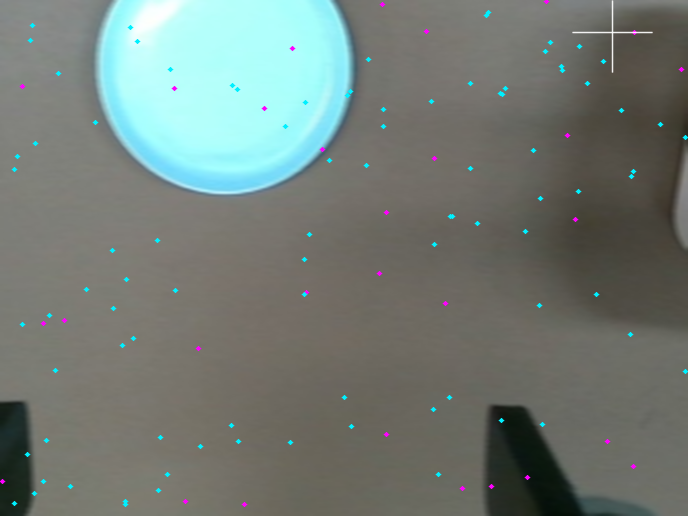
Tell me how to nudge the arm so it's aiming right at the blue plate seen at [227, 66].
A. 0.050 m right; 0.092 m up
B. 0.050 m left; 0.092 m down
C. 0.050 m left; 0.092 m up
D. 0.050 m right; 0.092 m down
C

